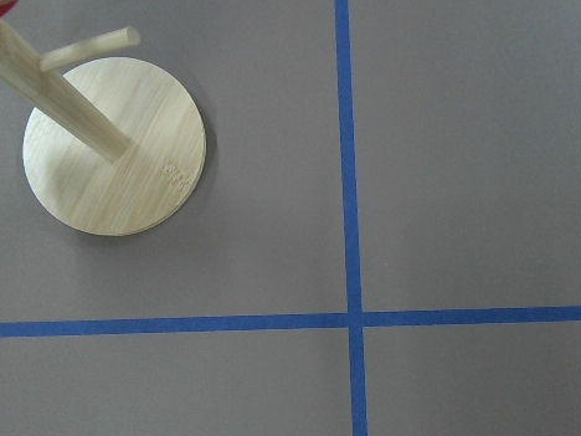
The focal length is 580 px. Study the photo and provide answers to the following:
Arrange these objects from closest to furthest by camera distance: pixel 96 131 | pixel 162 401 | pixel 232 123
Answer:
pixel 96 131, pixel 162 401, pixel 232 123

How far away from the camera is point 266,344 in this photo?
39.2 cm

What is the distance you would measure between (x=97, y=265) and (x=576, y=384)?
1.105ft

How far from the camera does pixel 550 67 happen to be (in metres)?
0.412

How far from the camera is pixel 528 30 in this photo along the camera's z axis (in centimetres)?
41.7

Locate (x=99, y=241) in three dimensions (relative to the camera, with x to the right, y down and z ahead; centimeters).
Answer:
(-13.4, 1.7, 40.7)

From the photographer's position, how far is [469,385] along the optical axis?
1.255ft

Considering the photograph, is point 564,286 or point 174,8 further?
point 174,8

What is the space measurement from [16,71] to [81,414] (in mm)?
239

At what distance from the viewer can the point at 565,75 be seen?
0.411 metres

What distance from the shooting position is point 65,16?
43.3 cm

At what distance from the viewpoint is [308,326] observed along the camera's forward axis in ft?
1.288

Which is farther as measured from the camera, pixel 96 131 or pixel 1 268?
pixel 1 268

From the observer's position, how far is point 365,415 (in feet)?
1.255

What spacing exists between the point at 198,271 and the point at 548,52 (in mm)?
293

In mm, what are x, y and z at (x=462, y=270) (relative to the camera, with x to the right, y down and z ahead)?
(118, 36, 394)

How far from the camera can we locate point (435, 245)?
397 mm

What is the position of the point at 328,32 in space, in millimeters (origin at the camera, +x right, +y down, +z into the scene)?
(27, -134, 423)

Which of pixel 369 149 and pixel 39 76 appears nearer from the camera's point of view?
pixel 39 76

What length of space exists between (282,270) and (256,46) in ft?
0.535

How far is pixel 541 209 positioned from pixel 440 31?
0.478 feet

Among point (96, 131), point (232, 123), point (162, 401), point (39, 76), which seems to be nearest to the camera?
point (39, 76)

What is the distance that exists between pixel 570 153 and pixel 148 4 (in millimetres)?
321
